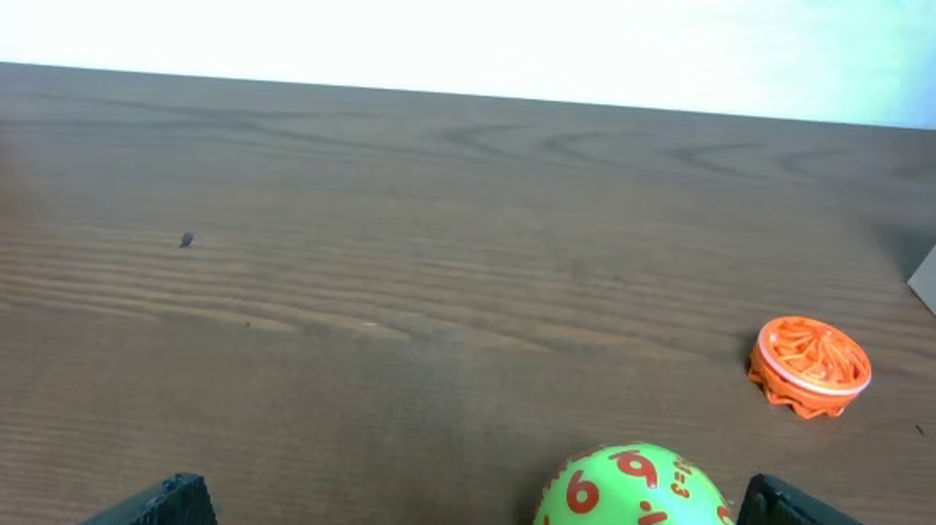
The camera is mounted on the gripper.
Query: If the rule is 'grab the orange toy unless it is closer to the camera than the green ball', should the orange toy be grabbed?
Result: yes
Query: Tap the orange toy on its left side, camera view. Does the orange toy end up closer or farther, relative to the green ball?
Result: farther
Query: If the green ball swapped spots with whatever lies at the centre of the frame, would the centre item head right or left?
Result: right
Query: Taking leftward in the camera view as positive, is the sideways position of the orange toy minus that of the gripper negative or positive?
Result: negative
Query: When rendering a z-buffer whose values increase with distance from the camera, which has the smaller value, the green ball or the orange toy?
Result: the green ball
Query: If this photo were flipped upside down, would the orange toy appear above the green ball?
Result: no
